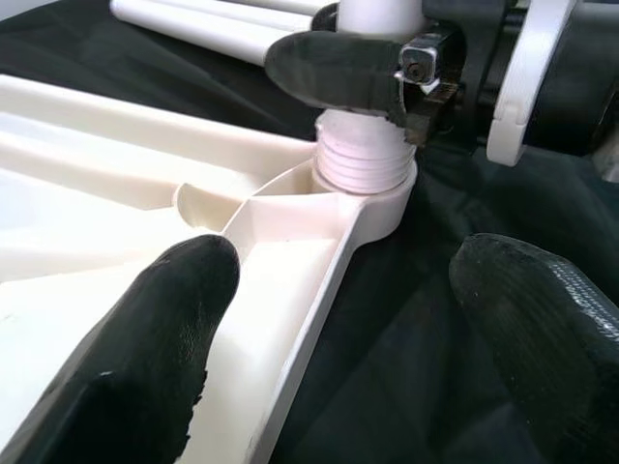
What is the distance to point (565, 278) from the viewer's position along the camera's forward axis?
6.9 centimetres

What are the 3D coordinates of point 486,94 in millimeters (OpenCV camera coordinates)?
(55, -44, 122)

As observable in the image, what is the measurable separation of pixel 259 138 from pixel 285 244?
0.070 m

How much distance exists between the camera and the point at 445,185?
0.250 metres

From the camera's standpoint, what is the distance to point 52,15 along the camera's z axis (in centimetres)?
43.7

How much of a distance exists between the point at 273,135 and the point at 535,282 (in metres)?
0.186

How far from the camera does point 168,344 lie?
0.064 meters

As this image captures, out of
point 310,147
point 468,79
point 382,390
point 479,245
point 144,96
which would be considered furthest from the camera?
point 144,96

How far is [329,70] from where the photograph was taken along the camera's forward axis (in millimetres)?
134

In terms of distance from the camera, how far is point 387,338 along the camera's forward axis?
17.9 cm

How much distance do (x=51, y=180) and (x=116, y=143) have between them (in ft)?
0.157

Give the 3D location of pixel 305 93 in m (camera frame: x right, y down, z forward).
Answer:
(-0.003, -0.053, 0.148)

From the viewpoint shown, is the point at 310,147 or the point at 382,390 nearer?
the point at 382,390

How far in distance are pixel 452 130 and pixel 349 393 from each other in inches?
4.40

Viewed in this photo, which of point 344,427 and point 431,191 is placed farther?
point 431,191

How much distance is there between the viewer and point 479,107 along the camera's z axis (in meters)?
0.125

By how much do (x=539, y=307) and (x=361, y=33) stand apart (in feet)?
0.361

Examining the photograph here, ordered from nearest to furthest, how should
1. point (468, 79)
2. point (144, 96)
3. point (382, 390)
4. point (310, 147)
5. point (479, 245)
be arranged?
point (479, 245) < point (468, 79) < point (382, 390) < point (310, 147) < point (144, 96)

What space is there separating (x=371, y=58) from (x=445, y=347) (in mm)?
126

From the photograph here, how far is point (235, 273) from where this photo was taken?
3.94 inches

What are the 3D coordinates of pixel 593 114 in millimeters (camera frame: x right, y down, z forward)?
(81, -34, 112)

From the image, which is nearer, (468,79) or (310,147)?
(468,79)

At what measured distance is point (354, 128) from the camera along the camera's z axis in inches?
6.80
